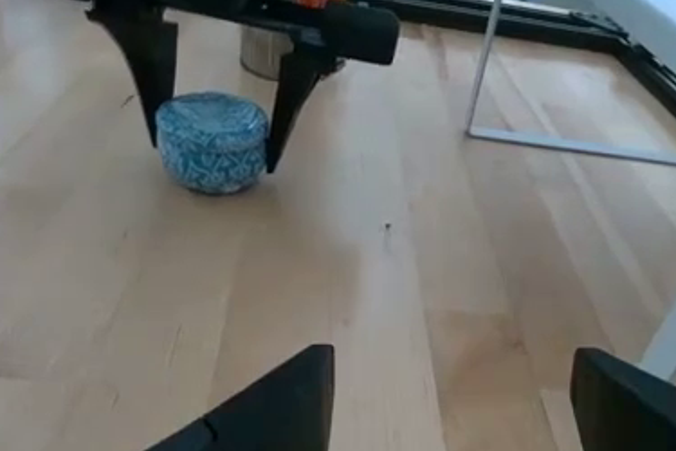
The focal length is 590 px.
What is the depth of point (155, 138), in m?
0.34
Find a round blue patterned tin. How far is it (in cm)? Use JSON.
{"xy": [213, 123], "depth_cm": 31.6}
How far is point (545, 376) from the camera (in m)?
0.27
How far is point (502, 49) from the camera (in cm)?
64.2
